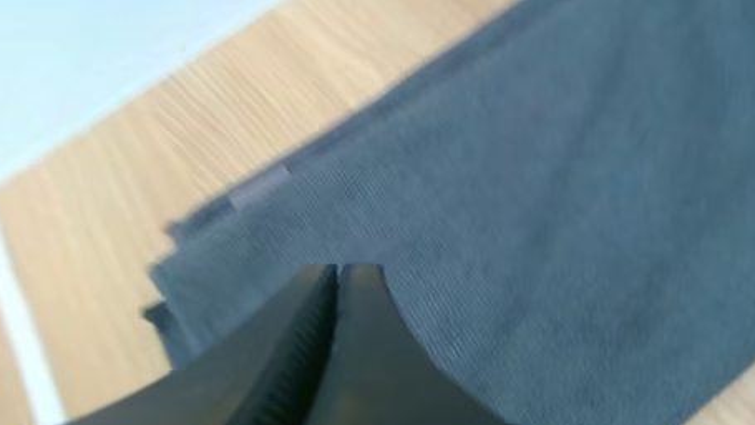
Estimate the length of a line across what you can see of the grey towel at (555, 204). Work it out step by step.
Physical span ≈ 20.3 cm
Edges: (453, 50), (693, 410)
Span in pixels = sqrt((693 - 453)^2 + (410 - 50)^2) = 433 px
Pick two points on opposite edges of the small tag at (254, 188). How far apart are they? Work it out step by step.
Physical span ≈ 3.2 cm
Edges: (231, 201), (288, 171)
Span in pixels = sqrt((288 - 231)^2 + (201 - 171)^2) = 64 px
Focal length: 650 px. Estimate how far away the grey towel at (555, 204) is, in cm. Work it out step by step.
Depth = focal length * physical span / span in pixels = 650 * 20.3 / 433 = 30.5 cm
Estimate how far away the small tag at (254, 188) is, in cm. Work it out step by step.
Depth = focal length * physical span / span in pixels = 650 * 3.2 / 64 = 32.5 cm
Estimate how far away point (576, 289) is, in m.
0.274
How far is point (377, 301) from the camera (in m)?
0.107
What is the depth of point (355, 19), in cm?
38.0
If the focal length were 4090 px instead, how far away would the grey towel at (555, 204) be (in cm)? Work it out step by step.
Depth = focal length * physical span / span in pixels = 4090 * 20.3 / 433 = 191.7 cm
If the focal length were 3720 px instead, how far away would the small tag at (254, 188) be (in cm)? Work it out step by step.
Depth = focal length * physical span / span in pixels = 3720 * 3.2 / 64 = 186.0 cm
